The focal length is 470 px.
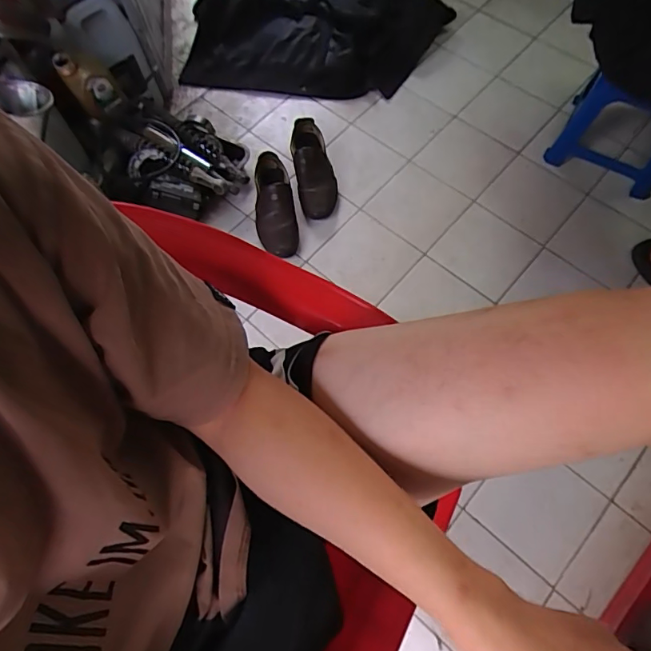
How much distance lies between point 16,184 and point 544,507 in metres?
0.985

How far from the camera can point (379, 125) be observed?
1.284 m

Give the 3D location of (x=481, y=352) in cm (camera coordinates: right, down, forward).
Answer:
(10.3, 1.8, 31.5)

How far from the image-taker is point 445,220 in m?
1.153

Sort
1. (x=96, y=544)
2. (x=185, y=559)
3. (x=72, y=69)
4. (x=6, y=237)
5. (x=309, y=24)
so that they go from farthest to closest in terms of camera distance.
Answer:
(x=309, y=24), (x=72, y=69), (x=185, y=559), (x=96, y=544), (x=6, y=237)

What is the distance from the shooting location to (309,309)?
45.5 centimetres

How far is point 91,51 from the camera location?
44.15 inches

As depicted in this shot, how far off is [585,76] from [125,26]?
1.225 metres

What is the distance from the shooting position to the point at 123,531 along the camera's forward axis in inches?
11.29

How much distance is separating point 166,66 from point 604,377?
4.608 ft

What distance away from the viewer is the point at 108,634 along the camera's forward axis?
0.994 ft

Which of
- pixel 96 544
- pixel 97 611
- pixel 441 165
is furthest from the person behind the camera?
pixel 441 165

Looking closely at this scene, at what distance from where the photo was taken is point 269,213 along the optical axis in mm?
1106

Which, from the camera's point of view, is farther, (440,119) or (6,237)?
(440,119)

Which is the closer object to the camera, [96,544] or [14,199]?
[14,199]

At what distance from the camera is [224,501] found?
0.371 m

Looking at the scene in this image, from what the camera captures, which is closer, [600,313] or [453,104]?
[600,313]

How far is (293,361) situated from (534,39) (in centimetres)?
152.7

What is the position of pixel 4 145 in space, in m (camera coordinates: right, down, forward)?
(-0.142, -0.080, 0.209)

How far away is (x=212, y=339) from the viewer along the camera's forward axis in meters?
0.335

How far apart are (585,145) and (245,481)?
128.0 centimetres

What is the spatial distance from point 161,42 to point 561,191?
1144mm

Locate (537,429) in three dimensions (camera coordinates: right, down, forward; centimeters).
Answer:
(13.4, 6.5, 29.9)
